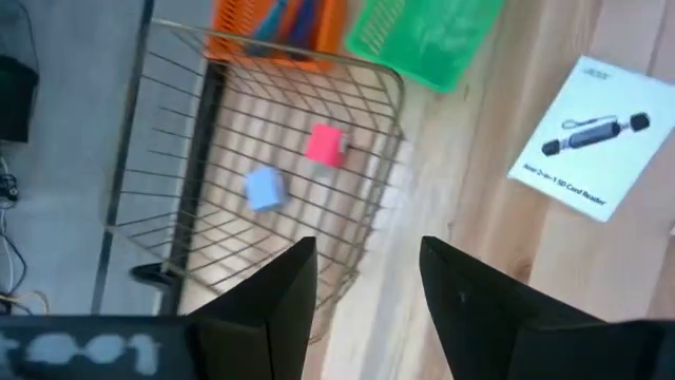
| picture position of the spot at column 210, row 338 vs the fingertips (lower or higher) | lower |
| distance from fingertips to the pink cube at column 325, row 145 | 0.259 m |
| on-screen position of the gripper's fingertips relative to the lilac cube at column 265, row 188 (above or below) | below |
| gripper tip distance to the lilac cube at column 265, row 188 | 0.298 m |
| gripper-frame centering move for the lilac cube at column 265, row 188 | left by 0.097 m, then down by 0.073 m |
